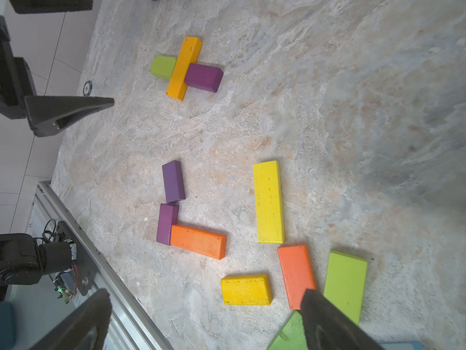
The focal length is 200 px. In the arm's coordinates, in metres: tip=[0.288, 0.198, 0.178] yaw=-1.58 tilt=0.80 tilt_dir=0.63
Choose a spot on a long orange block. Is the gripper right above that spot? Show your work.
Long orange block: pixel (203, 242)
Where the gripper would land: (277, 252)
Gap right in the picture ~ -0.102 m
Gap up in the picture ~ 0.004 m
Picture right, in the arm's axes = (cos(yaw), sin(yaw)) = (cos(-1.58), sin(-1.58)) = (-0.009, -1.000)
Picture up, in the arm's axes = (-sin(yaw), cos(yaw)) = (1.000, -0.009)
Move = gap right * picture right + gap up * picture up = -0.102 * (-0.009, -1.000) + 0.004 * (1.000, -0.009) = (0.005, 0.102) m
Target = tip + move = (0.288, 0.198) + (0.005, 0.102) = (0.293, 0.300) m
Length of the move = sqrt(0.005**2 + 0.102**2) = 0.102 m
Lined up (within 0.02 m)? 0.102 >= 0.02, so no
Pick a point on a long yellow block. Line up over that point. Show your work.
Long yellow block: pixel (191, 45)
Where the gripper would land: (277, 252)
Gap right in the picture ~ -0.120 m
Gap up in the picture ~ 0.296 m
Picture right, in the arm's axes = (cos(yaw), sin(yaw)) = (cos(-1.58), sin(-1.58)) = (-0.009, -1.000)
Picture up, in the arm's axes = (-sin(yaw), cos(yaw)) = (1.000, -0.009)
Move = gap right * picture right + gap up * picture up = -0.120 * (-0.009, -1.000) + 0.296 * (1.000, -0.009) = (0.297, 0.117) m
Target = tip + move = (0.288, 0.198) + (0.297, 0.117) = (0.585, 0.315) m
Length of the move = sqrt(0.297**2 + 0.117**2) = 0.319 m
Lined up before the move (within 0.02 m)? 0.319 >= 0.02, so no
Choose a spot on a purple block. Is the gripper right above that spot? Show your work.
Purple block: pixel (203, 77)
Where the gripper would land: (277, 252)
Gap right in the picture ~ -0.098 m
Gap up in the picture ~ 0.236 m
Picture right, in the arm's axes = (cos(yaw), sin(yaw)) = (cos(-1.58), sin(-1.58)) = (-0.009, -1.000)
Picture up, in the arm's axes = (-sin(yaw), cos(yaw)) = (1.000, -0.009)
Move = gap right * picture right + gap up * picture up = -0.098 * (-0.009, -1.000) + 0.236 * (1.000, -0.009) = (0.237, 0.096) m
Target = tip + move = (0.288, 0.198) + (0.237, 0.096) = (0.525, 0.294) m
Length of the move = sqrt(0.237**2 + 0.096**2) = 0.256 m
Lined up (within 0.02 m)? 0.256 >= 0.02, so no
